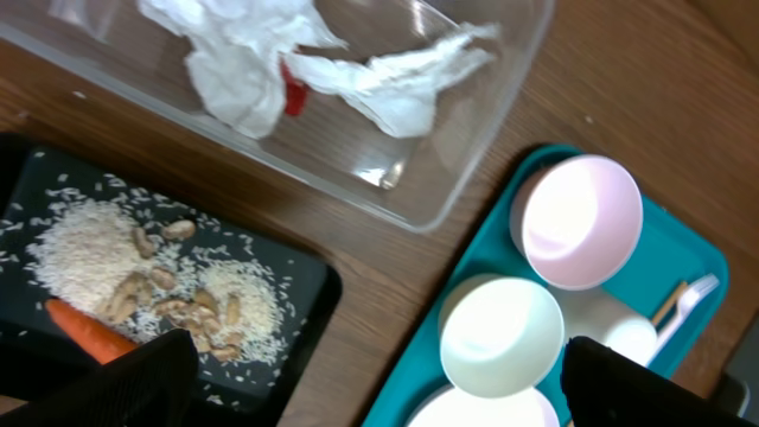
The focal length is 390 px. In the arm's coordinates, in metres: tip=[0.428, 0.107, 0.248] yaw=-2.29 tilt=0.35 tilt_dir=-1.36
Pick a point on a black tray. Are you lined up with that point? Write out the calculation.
Black tray: at (45, 362)
Spot straight below the gripper: (318, 201)
Error right in the image ≈ -0.228 m
Error up in the image ≈ -0.129 m
Image right, in the arm's axes = (cos(yaw), sin(yaw)) = (cos(-2.29), sin(-2.29)) = (-0.659, -0.752)
Image up, in the arm's axes = (-sin(yaw), cos(yaw)) = (0.752, -0.659)
Move = error right * image right + error up * image up = -0.228 * (-0.659, -0.752) + (-0.129) * (0.752, -0.659) = (0.053, 0.256) m
New position = tip + move = (0.428, 0.107) + (0.053, 0.256) = (0.481, 0.363) m
Distance to move = sqrt(0.053^2 + 0.256^2) = 0.261 m
Lined up (within 0.02 m)? 0.261 >= 0.02, so no
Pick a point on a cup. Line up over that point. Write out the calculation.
Cup: at (502, 322)
Spot straight below the gripper: (318, 201)
Error right in the image ≈ 0.174 m
Error up in the image ≈ -0.119 m
Image right, in the arm's axes = (cos(yaw), sin(yaw)) = (cos(-2.29), sin(-2.29)) = (-0.659, -0.752)
Image up, in the arm's axes = (-sin(yaw), cos(yaw)) = (0.752, -0.659)
Move = error right * image right + error up * image up = 0.174 * (-0.659, -0.752) + (-0.119) * (0.752, -0.659) = (-0.204, -0.052) m
New position = tip + move = (0.428, 0.107) + (-0.204, -0.052) = (0.224, 0.055) m
Distance to move = sqrt((-0.204)^2 + (-0.052)^2) = 0.211 m
Lined up before the move (within 0.02 m)? 0.211 >= 0.02, so no
